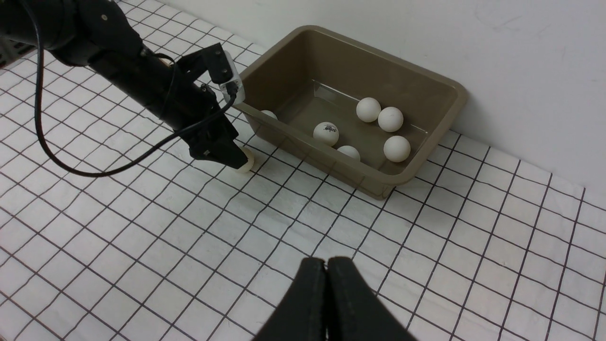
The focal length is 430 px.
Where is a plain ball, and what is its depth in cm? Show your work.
Pixel: (396, 148)
Edges: (383, 148), (410, 148)
Size in pixels = 410 - 383 = 27 px
True size ≈ 4.0 cm
Depth = focal length × true size / size in pixels = 430 × 4.0 / 27 = 63.7 cm
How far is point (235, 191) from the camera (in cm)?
63.8
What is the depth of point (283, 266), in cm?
55.9
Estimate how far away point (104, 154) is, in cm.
68.8
